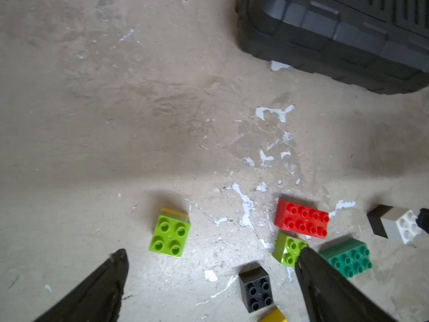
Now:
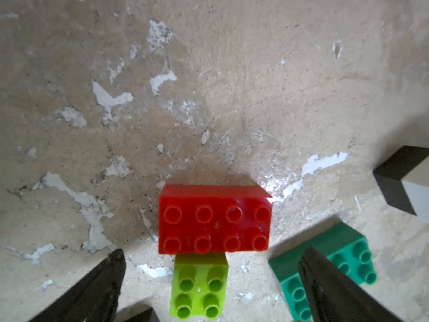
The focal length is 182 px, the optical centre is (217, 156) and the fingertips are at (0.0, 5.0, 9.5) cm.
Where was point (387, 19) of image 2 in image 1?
[370, 148]
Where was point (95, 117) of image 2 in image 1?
[258, 163]
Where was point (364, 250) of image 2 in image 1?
[365, 249]
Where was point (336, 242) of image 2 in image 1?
[352, 245]
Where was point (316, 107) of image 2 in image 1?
[342, 178]
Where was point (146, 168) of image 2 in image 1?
[272, 190]
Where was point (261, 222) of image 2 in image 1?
[325, 223]
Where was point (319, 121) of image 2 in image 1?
[344, 184]
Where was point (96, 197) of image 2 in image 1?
[250, 199]
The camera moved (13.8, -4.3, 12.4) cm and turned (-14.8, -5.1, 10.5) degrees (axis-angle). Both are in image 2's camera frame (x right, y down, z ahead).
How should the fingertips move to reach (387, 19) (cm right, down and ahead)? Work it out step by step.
In image 1: (370, 148)
Lens distortion: small, but non-square pixels can throw off triangulation
Depth ~ 11.9 cm
Right of the camera ~ 11.2 cm
Down from the camera ~ -8.4 cm
From the fingertips = (right, down, depth) - fingertips = (11.2, -8.4, 11.9) - (0.0, 5.0, 9.5) = (11.2, -13.4, 2.4) cm
Is that point where the fingertips would close? no
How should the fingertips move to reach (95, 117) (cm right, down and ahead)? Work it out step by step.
In image 1: (258, 163)
Lens distortion: small
Corrected for the turn = (258, 163) rotated by (14.8, 5.1, -10.5) degrees = (273, 105)
Shift in x = 273 - 95 = 178 px
Pixels from centre = 273 - 217 = 56 px
Depth = (focal length * move right - pixels from centre * move ahead) / shift = (182 * 13.8 - 56 * 12.4) / 178 = (2511.6 - 694.4) / 178 = 1817.2 / 178 = 10.2 cm
Right of the camera ~ -6.8 cm
Down from the camera ~ -2.0 cm
From the fingertips = (right, down, depth) - fingertips = (-6.8, -2.0, 10.2) - (0.0, 5.0, 9.5) = (-6.8, -7.0, 0.7) cm
Is that point where the fingertips would close? no
